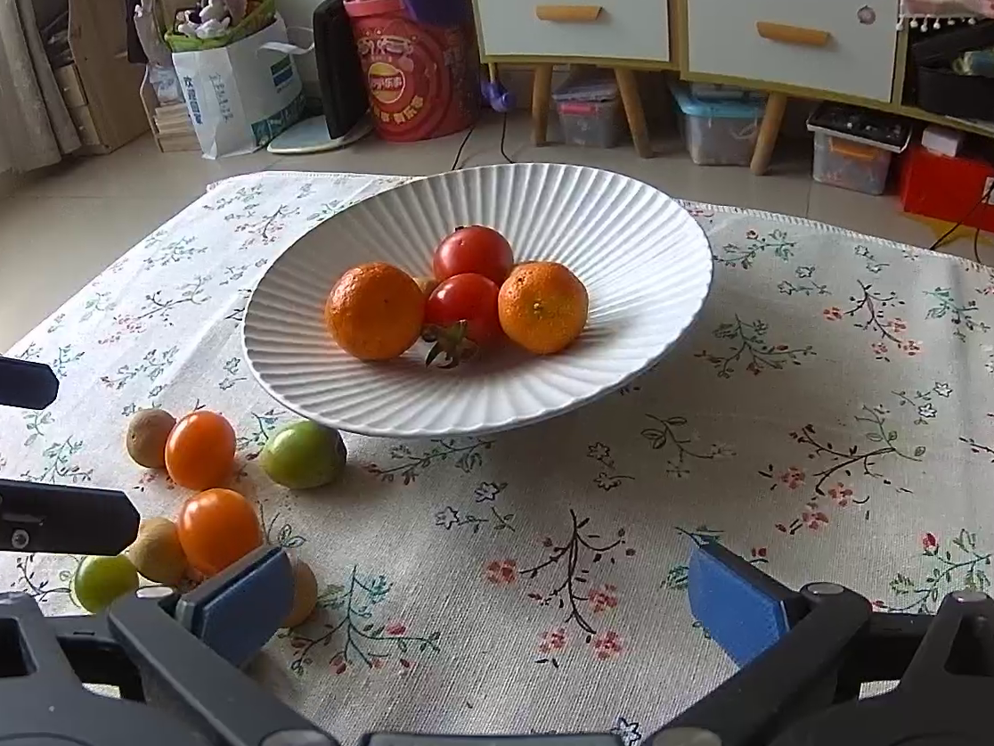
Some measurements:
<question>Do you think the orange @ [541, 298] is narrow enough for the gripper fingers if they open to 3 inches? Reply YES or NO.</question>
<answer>YES</answer>
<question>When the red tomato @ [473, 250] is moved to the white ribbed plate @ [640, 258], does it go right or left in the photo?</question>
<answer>Right</answer>
